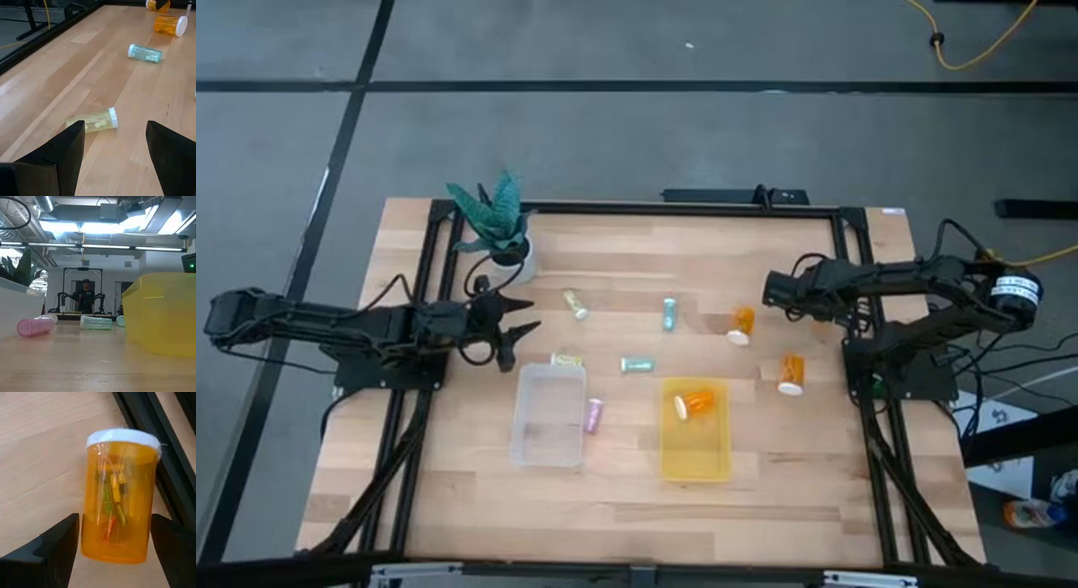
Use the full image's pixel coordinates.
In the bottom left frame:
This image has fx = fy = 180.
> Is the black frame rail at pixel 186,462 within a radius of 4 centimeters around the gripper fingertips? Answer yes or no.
no
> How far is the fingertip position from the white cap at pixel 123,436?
about 5.0 centimeters
